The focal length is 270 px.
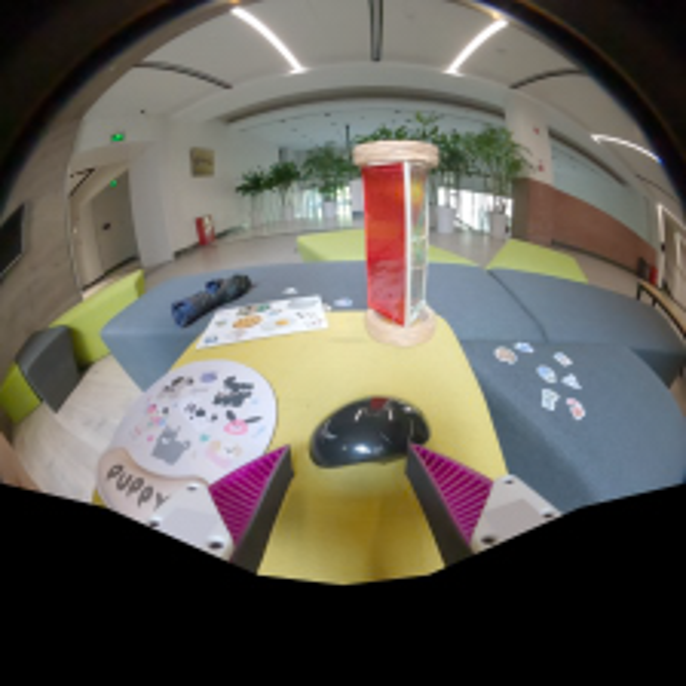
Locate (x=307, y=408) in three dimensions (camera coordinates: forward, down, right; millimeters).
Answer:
(260, 66, -36)

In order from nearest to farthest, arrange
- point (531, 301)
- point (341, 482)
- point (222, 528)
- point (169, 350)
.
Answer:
point (222, 528)
point (341, 482)
point (531, 301)
point (169, 350)

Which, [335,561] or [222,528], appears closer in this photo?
[222,528]

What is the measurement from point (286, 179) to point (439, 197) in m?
3.49

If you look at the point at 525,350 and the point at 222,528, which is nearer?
the point at 222,528

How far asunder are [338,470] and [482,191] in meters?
4.96

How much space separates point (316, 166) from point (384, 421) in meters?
6.49

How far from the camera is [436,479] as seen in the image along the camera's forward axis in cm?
10.8

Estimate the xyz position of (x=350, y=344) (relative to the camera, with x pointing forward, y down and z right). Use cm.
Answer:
(35.5, 0.3, 1.0)

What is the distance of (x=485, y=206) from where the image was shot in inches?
146.14

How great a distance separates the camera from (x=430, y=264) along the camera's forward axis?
2.678 feet

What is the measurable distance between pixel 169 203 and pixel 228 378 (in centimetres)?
515.9

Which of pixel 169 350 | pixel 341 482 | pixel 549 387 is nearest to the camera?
pixel 341 482

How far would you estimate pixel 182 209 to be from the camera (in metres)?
3.95

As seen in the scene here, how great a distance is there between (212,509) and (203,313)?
60.6 cm

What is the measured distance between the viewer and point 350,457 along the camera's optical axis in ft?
0.61

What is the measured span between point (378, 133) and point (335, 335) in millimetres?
4006

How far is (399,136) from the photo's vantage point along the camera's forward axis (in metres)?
2.91

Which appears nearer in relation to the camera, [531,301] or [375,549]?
[375,549]

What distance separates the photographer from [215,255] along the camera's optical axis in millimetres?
3536

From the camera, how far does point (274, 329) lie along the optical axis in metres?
0.40

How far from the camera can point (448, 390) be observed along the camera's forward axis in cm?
27.1

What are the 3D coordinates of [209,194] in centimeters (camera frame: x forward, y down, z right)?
(462.5, -321.2, -290.3)
